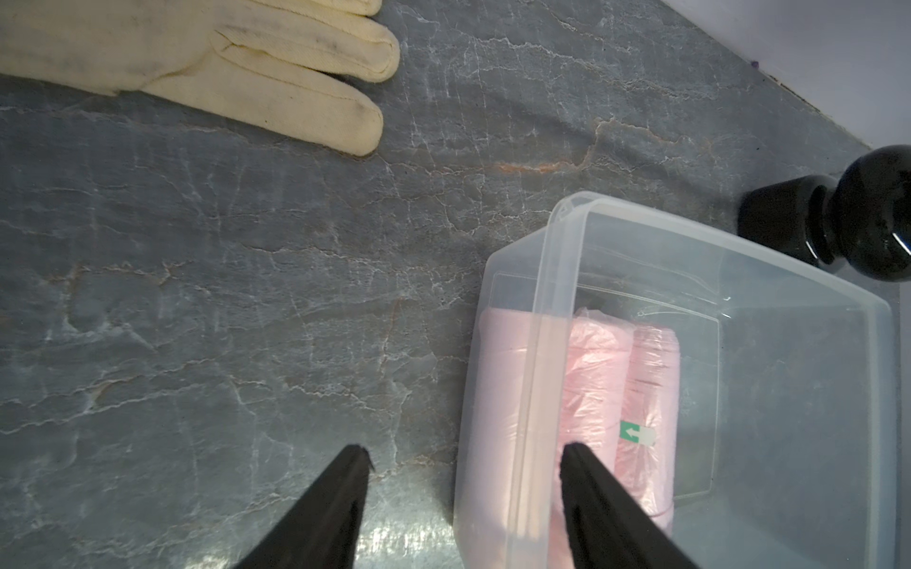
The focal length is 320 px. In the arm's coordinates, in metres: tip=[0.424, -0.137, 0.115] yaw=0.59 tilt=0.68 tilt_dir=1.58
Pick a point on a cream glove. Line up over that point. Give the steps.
Cream glove: at (247, 74)
Spot straight below the gripper: (389, 388)
Offset right in the image ≈ -0.075 m
Offset up in the image ≈ 0.151 m
Image right, in the arm's axes = (cos(yaw), sin(yaw)) = (cos(0.59), sin(0.59)) = (0.831, 0.556)
Image up, in the arm's axes = (-sin(yaw), cos(yaw)) = (-0.556, 0.831)
Move = offset right × image right + offset up × image up = -0.075 × (0.831, 0.556) + 0.151 × (-0.556, 0.831) = (-0.146, 0.084) m
Goal = tip + move = (0.424, -0.137) + (-0.146, 0.084) = (0.278, -0.053) m
Distance to move = √((-0.146)² + 0.084²) = 0.168 m
Lined up to begin with (within 0.02 m)? 0.168 ≥ 0.02, so no
